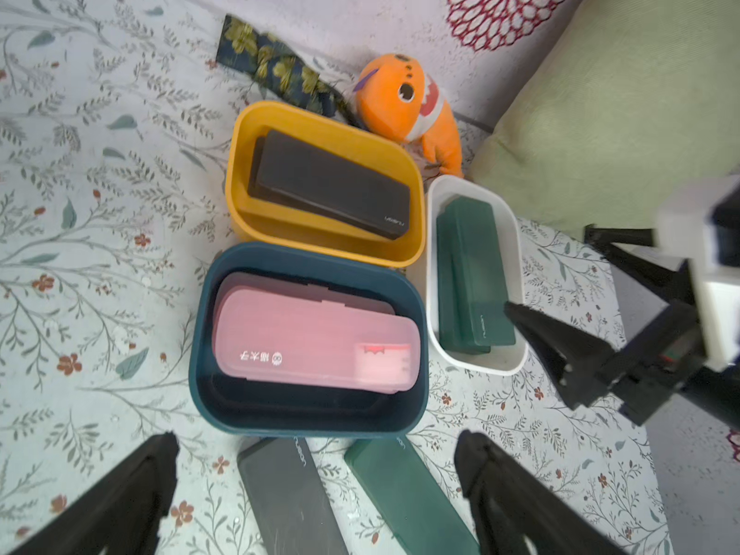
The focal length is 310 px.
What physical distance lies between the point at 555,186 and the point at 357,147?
304 mm

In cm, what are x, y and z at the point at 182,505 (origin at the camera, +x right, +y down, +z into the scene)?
(-17.0, 19.4, 26.1)

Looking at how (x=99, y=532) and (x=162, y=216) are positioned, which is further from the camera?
(x=162, y=216)

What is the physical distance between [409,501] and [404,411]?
0.09 metres

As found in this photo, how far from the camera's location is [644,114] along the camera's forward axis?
0.44m

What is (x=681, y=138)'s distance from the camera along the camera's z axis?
0.46 metres

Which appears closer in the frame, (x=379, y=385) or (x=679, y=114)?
(x=379, y=385)

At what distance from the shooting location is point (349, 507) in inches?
13.14

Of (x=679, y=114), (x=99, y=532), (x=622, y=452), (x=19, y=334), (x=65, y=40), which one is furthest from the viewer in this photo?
(x=622, y=452)

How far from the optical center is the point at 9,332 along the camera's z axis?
0.739ft

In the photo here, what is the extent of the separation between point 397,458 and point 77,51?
561mm

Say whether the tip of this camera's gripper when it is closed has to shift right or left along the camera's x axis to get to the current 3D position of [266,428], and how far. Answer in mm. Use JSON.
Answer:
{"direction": "left", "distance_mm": 78}

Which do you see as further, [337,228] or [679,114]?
[679,114]

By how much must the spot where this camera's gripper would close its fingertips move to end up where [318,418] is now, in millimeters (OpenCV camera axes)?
(-43, 91, 231)

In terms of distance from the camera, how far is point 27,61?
0.28 metres

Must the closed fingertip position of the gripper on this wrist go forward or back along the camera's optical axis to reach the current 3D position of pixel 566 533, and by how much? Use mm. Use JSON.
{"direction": "back", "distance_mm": 34}

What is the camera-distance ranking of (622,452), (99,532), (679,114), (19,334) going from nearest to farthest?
(99,532)
(19,334)
(679,114)
(622,452)

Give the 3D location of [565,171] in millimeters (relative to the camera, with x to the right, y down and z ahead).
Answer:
(271, -142, 485)

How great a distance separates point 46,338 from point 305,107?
0.38 m

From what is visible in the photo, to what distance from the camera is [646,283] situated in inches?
10.65

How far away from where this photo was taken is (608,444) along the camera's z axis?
1.850 ft

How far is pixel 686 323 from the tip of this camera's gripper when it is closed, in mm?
225

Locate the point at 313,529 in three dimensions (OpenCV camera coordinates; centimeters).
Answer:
(-5.4, 22.2, 28.9)

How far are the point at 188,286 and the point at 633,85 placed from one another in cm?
56.5

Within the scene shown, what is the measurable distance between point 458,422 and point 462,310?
0.450 ft

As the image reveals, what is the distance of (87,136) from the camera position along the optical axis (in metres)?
0.29

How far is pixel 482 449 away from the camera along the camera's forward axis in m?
0.09
